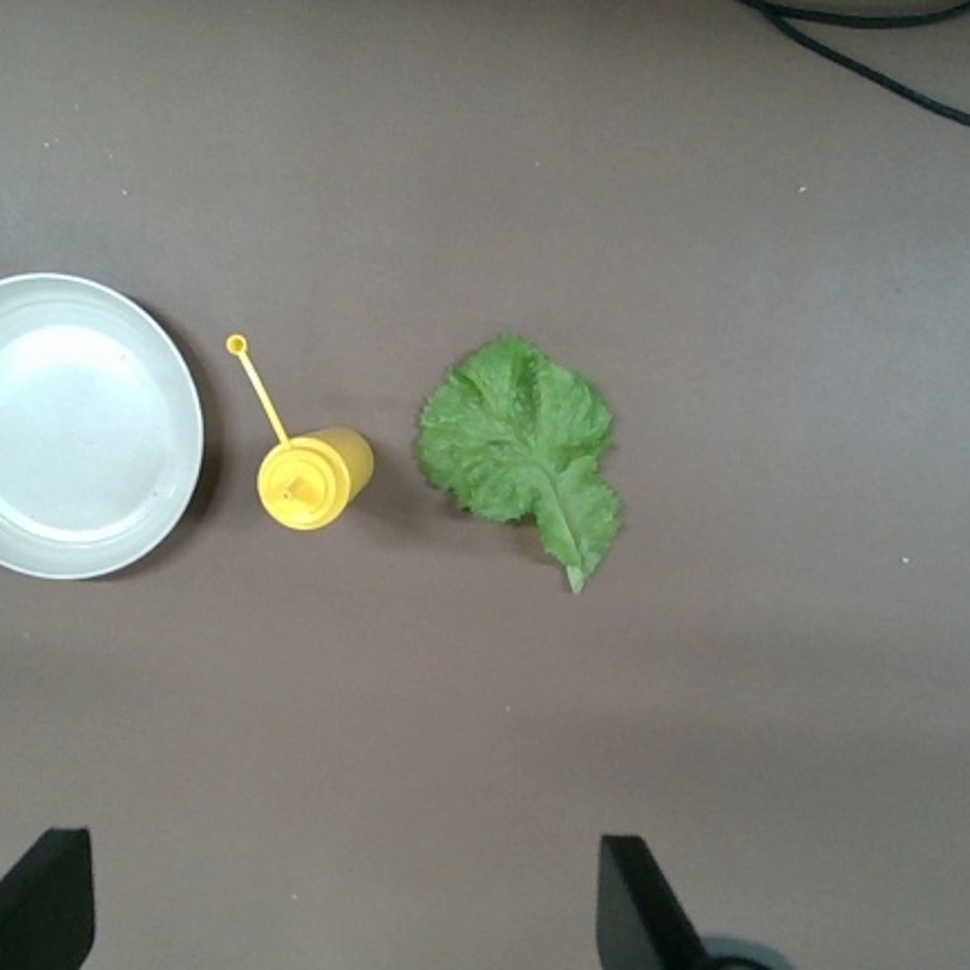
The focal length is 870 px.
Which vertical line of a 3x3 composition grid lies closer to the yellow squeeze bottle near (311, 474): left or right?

left

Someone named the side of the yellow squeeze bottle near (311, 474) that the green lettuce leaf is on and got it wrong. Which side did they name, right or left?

left

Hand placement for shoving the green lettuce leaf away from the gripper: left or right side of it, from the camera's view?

left

